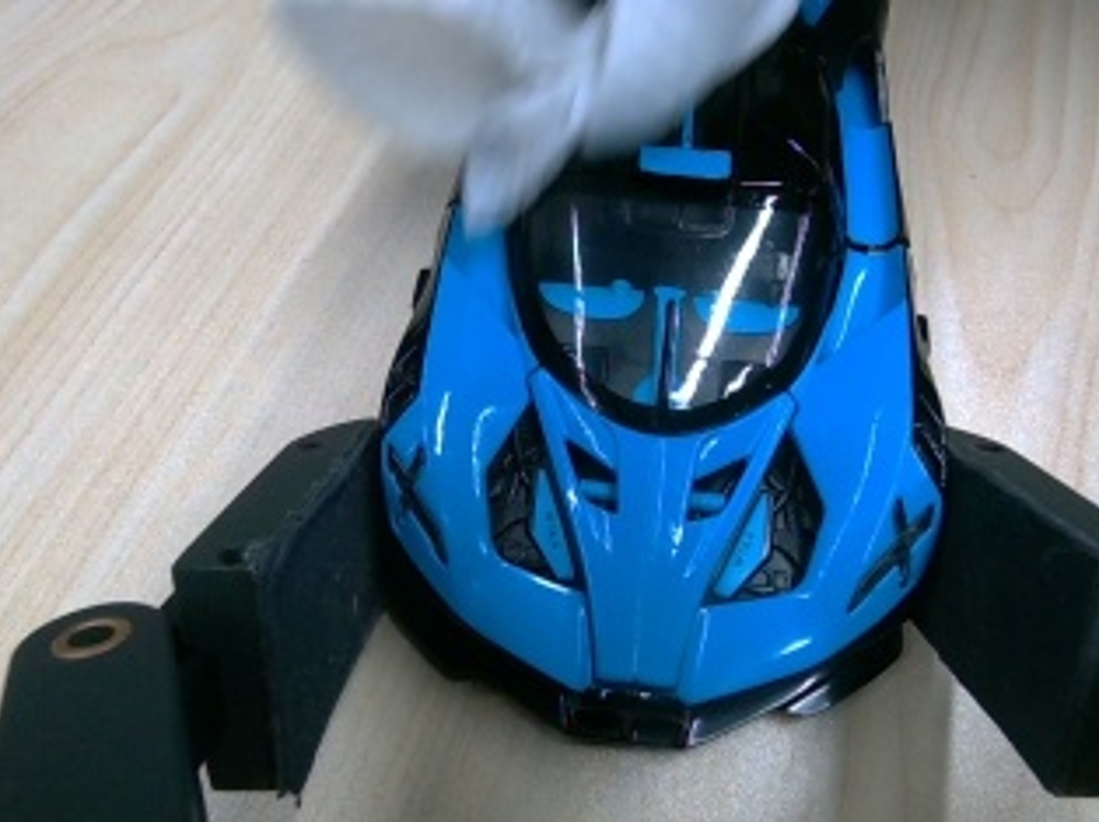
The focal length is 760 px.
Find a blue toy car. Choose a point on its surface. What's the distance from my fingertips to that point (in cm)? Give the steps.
Where the fingertips would meet: pixel (635, 470), depth ~ 11.4 cm
Blue toy car: pixel (666, 449), depth ~ 7.9 cm
Ahead = object depth - fingertip depth = 7.9 - 11.4 = -3.5 cm
Right of the fingertips ~ 0.0 cm
Down from the fingertips ~ -0.4 cm
Distance = sqrt(ahead**2 + right**2 + down**2) = sqrt((-3.5)**2 + 0.0**2 + (-0.4)**2) = 3.5 cm
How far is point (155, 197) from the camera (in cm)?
13.9
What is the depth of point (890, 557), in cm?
7.7
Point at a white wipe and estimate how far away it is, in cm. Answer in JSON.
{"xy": [505, 82], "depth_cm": 8.7}
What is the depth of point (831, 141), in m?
0.092
